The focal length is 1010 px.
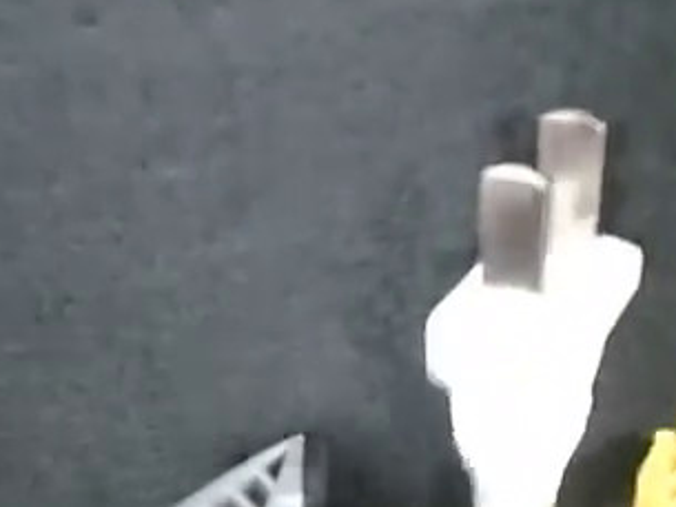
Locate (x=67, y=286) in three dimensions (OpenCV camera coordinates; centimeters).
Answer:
(-3.0, 0.4, 11.4)

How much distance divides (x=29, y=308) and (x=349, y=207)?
39 mm

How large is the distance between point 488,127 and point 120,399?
5.4 centimetres

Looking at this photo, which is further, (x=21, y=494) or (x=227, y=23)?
(x=21, y=494)

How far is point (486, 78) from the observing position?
0.10m

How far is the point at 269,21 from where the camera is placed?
102mm

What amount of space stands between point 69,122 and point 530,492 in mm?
64

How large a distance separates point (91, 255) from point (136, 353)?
0.042ft

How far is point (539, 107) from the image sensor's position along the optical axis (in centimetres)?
10.5

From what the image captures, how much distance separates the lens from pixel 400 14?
101mm

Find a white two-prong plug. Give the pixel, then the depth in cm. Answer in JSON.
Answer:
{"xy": [535, 348], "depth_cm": 10.7}

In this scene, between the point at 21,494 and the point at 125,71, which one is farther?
the point at 21,494

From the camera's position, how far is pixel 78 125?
0.351ft

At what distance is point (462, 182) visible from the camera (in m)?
0.11

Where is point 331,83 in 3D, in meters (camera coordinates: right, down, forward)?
(-0.001, -0.017, 0.104)

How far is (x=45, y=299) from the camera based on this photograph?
0.12 m

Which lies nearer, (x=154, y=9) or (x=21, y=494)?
(x=154, y=9)

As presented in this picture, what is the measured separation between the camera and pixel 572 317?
108 mm
